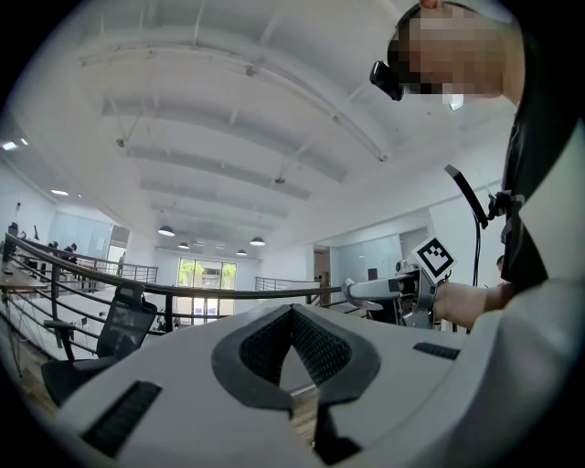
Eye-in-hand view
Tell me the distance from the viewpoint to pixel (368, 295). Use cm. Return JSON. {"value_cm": 17.2}
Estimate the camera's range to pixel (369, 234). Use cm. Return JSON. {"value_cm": 433.8}
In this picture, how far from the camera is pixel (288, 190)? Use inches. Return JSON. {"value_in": 164.5}
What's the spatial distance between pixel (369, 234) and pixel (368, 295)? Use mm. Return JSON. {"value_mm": 4872}
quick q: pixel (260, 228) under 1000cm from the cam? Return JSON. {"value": true}
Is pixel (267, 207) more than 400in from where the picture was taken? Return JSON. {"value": false}
